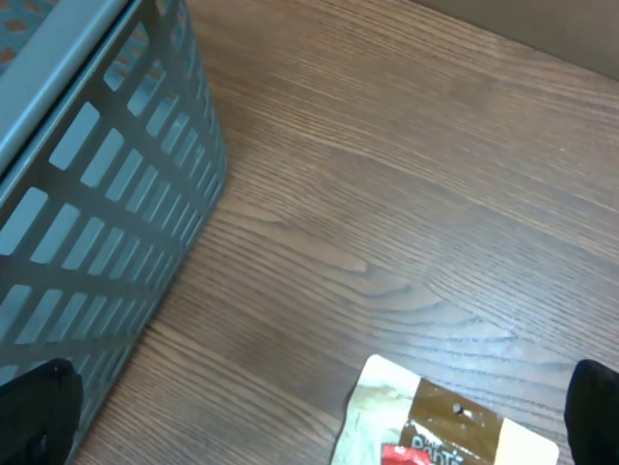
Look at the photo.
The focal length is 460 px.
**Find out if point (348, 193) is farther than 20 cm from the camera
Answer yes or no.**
yes

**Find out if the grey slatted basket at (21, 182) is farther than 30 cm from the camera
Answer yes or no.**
no

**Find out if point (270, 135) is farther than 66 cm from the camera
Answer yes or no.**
no

